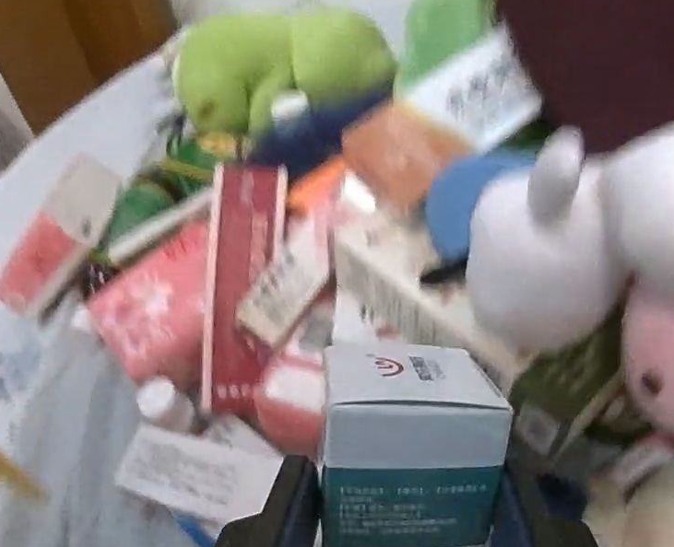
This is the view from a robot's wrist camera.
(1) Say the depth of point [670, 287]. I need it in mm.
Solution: 126 mm.
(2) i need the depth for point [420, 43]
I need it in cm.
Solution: 32.3 cm.
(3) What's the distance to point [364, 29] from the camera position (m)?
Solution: 0.483 m.
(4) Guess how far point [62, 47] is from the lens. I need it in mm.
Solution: 864 mm.
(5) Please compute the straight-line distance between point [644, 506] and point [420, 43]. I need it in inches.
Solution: 11.1 in.
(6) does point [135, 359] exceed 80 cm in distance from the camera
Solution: No.
